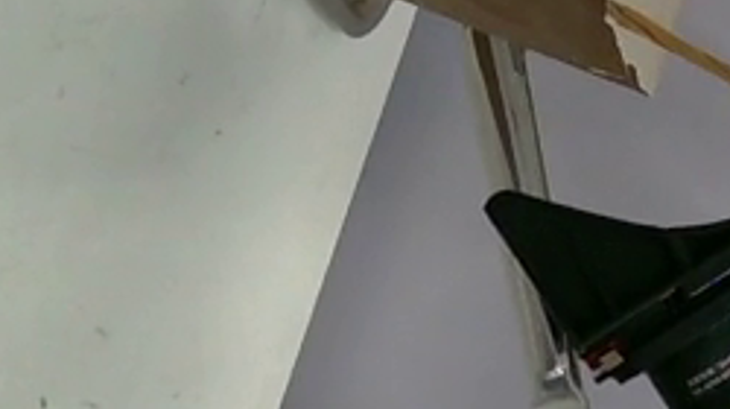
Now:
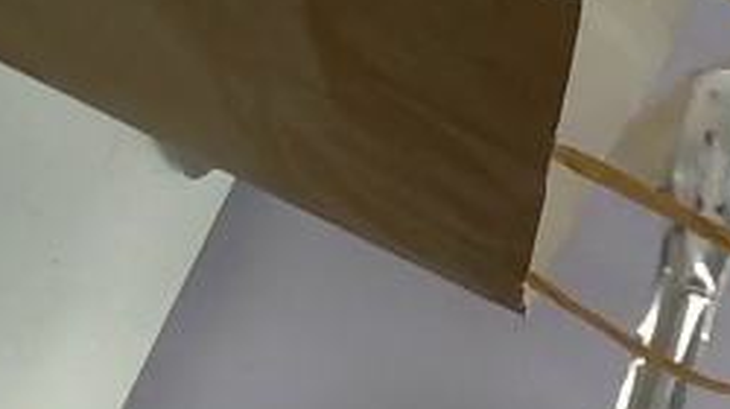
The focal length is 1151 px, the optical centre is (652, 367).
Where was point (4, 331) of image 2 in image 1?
[177, 203]
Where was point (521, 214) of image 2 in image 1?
out of view
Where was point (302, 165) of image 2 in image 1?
out of view
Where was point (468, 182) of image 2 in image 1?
out of view
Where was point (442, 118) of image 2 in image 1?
out of view
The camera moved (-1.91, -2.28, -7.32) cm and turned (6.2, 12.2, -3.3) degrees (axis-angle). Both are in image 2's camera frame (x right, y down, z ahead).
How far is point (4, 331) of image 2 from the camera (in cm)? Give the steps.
Same point in image 1: (177, 203)
Lens distortion: too large to triangulate
Depth ≈ 62.3 cm
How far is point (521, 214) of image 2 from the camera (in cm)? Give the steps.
Same point in image 1: out of view, so can't triangulate
Depth ≈ 25.3 cm
